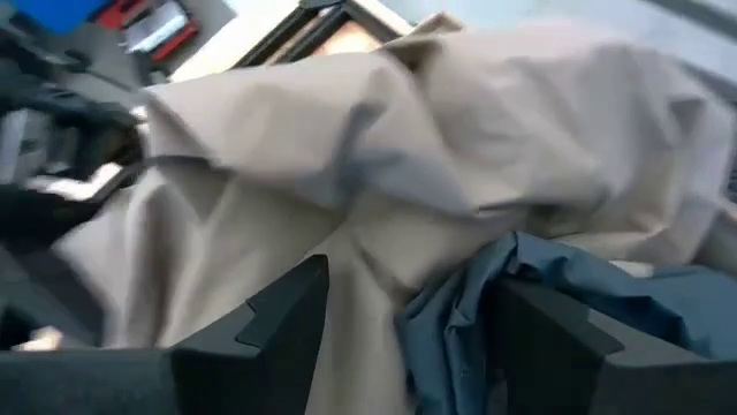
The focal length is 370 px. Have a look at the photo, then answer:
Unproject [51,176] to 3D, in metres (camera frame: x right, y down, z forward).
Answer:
(-0.149, -0.015, 0.172)

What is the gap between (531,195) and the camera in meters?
0.10

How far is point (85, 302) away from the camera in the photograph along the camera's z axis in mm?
129

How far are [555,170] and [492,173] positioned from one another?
0.051 feet

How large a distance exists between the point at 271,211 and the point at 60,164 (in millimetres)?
138

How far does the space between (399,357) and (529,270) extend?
0.131ft

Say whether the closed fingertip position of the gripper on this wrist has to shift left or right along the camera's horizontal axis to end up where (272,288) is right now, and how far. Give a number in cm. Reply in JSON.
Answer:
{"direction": "left", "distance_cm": 3.2}

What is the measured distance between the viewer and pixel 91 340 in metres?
0.12

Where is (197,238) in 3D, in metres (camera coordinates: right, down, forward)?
(-0.052, 0.009, 0.111)

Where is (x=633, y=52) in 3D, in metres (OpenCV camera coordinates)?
(0.074, -0.044, 0.104)

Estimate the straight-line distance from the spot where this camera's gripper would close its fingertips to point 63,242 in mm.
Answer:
146

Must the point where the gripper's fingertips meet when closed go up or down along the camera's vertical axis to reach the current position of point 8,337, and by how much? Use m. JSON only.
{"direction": "down", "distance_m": 0.039}

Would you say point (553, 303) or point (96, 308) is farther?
point (96, 308)

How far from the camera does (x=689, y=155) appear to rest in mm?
106

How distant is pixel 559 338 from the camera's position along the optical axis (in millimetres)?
68

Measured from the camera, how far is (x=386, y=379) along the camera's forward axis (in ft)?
0.32

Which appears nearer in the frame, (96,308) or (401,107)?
(401,107)

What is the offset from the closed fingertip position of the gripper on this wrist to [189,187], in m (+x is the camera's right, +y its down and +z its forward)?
(-0.064, -0.025, 0.000)

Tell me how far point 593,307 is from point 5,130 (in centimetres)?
22.5

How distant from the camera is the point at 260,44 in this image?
0.56 m

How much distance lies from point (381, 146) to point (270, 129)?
29 mm

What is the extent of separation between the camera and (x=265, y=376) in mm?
59

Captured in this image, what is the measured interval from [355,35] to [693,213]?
49.9 centimetres

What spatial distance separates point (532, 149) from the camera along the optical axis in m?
0.10
